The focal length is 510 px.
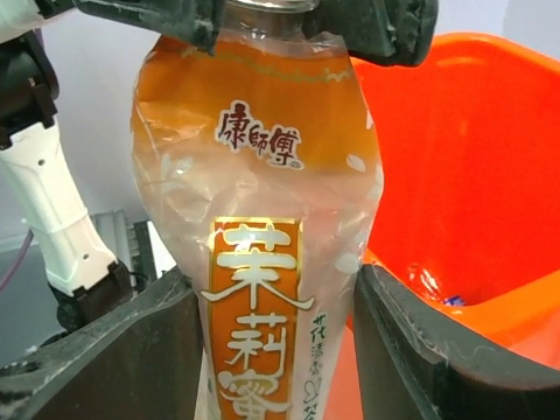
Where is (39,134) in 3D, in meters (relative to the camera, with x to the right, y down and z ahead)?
(-0.228, -0.071, 0.482)

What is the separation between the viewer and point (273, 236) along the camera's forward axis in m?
0.114

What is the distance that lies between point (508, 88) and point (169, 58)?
0.450 meters

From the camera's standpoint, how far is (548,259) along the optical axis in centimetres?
48.6

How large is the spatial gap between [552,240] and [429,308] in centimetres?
43.7

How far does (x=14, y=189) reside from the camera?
1.647 ft

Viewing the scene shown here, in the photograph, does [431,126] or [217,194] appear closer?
[217,194]

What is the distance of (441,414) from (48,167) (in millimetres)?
504

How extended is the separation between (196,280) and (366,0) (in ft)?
0.231

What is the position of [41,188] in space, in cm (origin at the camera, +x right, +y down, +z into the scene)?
(-23.5, -2.1, 50.2)

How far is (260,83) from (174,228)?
0.125 feet

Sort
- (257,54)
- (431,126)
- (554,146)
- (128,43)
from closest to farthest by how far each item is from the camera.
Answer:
(257,54) → (554,146) → (431,126) → (128,43)

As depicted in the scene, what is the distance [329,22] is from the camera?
0.341 feet

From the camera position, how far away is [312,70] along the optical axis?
0.107 meters

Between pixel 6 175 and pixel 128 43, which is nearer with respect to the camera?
pixel 6 175

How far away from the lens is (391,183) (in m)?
0.555

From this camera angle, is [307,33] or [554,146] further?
[554,146]

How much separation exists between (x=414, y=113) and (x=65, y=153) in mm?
562

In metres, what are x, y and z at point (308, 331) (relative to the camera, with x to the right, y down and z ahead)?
(0.007, 0.030, 0.124)

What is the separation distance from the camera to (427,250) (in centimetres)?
63.2

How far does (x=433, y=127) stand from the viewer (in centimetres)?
53.5

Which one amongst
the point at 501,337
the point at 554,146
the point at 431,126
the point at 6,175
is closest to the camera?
the point at 501,337

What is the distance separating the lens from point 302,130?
11.1 centimetres
